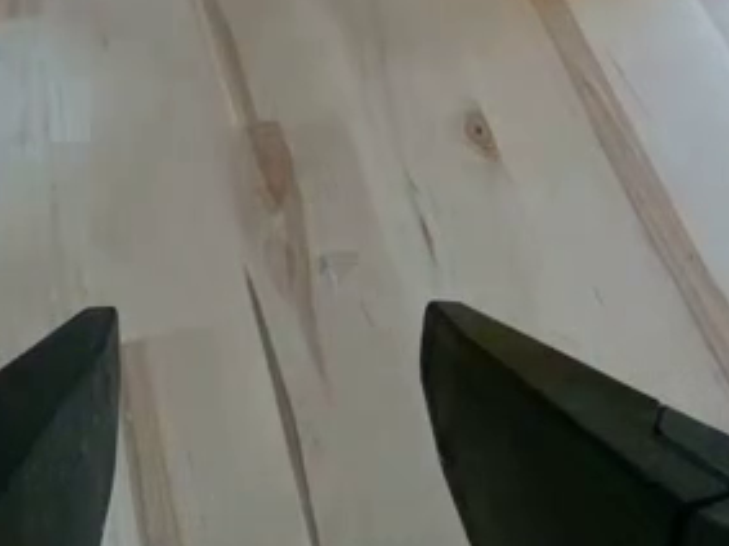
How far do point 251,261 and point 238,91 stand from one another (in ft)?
0.204

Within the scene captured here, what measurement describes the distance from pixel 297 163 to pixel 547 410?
7.54 inches

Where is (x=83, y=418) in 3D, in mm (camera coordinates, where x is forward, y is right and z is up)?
(81, -28, -15)

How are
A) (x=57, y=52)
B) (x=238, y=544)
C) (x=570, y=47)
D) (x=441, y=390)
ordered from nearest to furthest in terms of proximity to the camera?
(x=441, y=390)
(x=238, y=544)
(x=57, y=52)
(x=570, y=47)

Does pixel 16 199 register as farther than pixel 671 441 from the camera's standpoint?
Yes

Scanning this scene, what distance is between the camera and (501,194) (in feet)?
0.889

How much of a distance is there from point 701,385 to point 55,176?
0.199 m

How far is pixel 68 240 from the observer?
0.812 ft

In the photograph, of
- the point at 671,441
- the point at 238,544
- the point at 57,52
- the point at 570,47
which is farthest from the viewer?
the point at 570,47

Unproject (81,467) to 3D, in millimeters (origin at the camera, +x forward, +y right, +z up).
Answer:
(81, -28, -19)

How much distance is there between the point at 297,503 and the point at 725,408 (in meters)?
0.119

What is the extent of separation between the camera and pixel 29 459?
6.6 centimetres

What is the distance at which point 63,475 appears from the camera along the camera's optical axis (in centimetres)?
7.5

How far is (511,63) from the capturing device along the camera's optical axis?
0.292m

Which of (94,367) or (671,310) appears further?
(671,310)

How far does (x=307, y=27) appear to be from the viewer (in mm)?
290

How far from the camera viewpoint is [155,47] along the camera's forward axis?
28.0 centimetres

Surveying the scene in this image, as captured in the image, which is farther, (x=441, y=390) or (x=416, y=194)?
(x=416, y=194)

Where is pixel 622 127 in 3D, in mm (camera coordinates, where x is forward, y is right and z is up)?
(285, 81, 47)

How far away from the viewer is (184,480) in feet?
0.739

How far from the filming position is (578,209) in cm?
27.2

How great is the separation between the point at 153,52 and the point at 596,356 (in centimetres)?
17.0

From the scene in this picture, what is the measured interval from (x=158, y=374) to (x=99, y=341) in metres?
0.149
